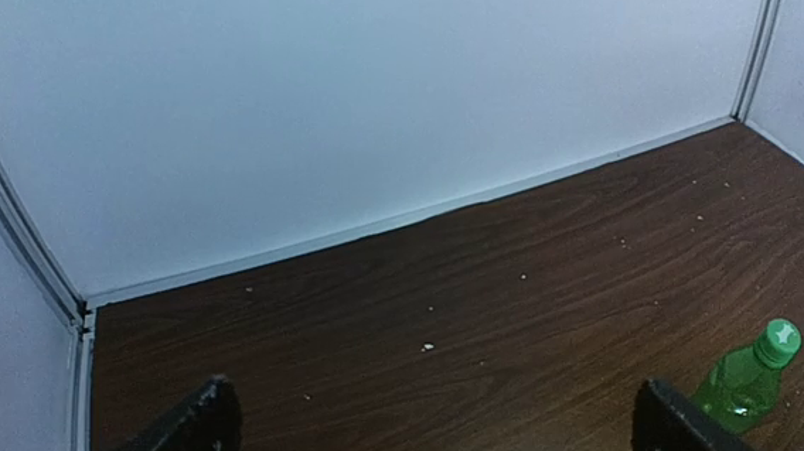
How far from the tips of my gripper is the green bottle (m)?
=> 0.303 m
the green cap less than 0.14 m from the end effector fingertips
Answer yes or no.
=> No
